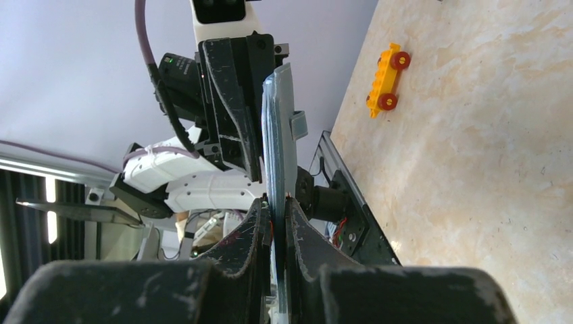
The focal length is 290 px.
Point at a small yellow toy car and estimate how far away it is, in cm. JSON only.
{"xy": [394, 60], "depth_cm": 44.6}
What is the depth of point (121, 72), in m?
0.692
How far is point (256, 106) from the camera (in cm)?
23.0
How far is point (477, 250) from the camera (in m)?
0.261
